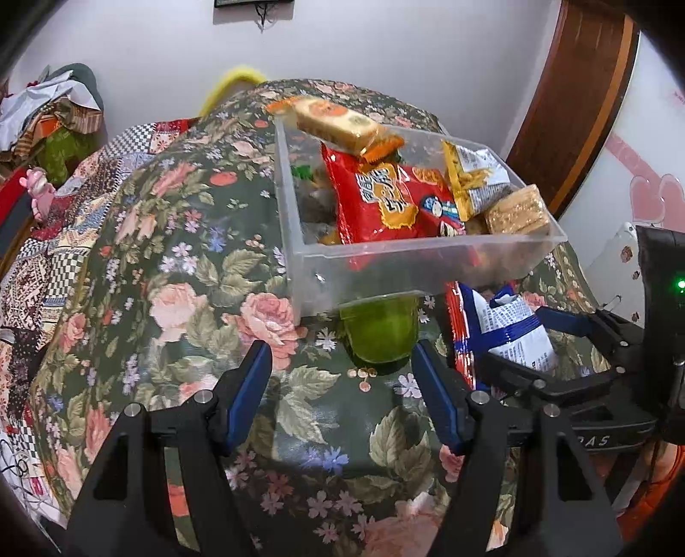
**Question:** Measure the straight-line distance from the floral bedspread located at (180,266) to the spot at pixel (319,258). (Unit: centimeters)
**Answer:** 13.0 centimeters

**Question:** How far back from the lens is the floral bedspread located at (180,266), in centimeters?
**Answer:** 17.8 centimeters

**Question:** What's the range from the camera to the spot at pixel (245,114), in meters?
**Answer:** 0.421 meters

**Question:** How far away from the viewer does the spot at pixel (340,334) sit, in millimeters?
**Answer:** 176 millimeters

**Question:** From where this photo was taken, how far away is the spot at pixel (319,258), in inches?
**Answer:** 4.7 inches

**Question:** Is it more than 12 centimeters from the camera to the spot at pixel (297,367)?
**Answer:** yes

